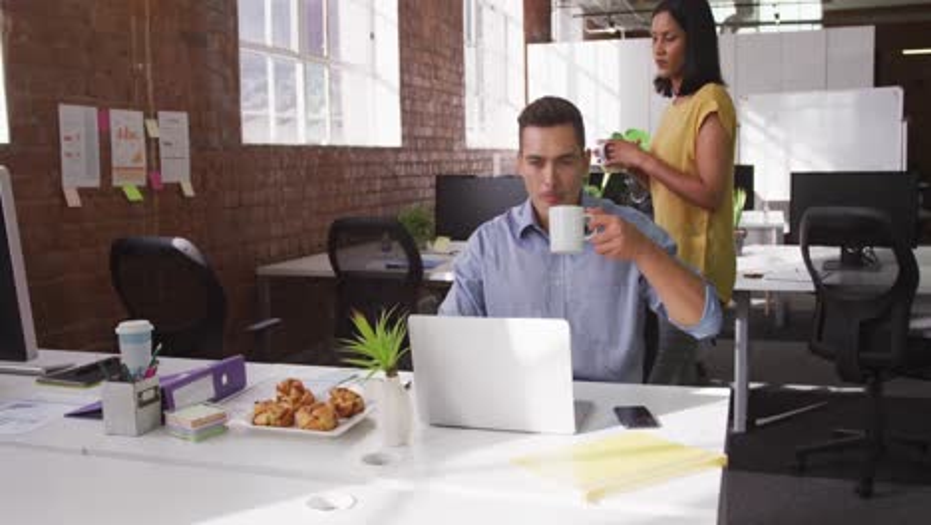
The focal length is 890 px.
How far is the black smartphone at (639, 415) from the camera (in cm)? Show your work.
Opposite edges: (613, 409), (659, 425)
Real size across the line of sight ≈ 9.8 cm
Size in pixels = √((659 − 613)² + (425 − 409)²) = 49 px
Distance = focal length × real size ÷ size in pixels = 890 × 9.8 ÷ 49 = 178.0 cm
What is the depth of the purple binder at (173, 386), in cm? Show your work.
Opposite edges: (65, 416), (246, 364)
Real size across the line of sight ≈ 41.2 cm
Size in pixels = √((246 − 65)² + (416 − 364)²) = 188 px
Distance = focal length × real size ÷ size in pixels = 890 × 41.2 ÷ 188 = 195.0 cm
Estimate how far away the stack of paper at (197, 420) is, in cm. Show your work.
Opposite edges: (166, 427), (228, 415)
Real size across the line of sight ≈ 12.5 cm
Size in pixels = √((228 − 166)² + (427 − 415)²) = 63 px
Distance = focal length × real size ÷ size in pixels = 890 × 12.5 ÷ 63 = 176.6 cm
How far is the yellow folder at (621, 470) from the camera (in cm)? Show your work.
Opposite edges: (515, 461), (725, 456)
Real size across the line of sight ≈ 36.3 cm
Size in pixels = √((725 − 515)² + (461 − 456)²) = 210 px
Distance = focal length × real size ÷ size in pixels = 890 × 36.3 ÷ 210 = 153.8 cm
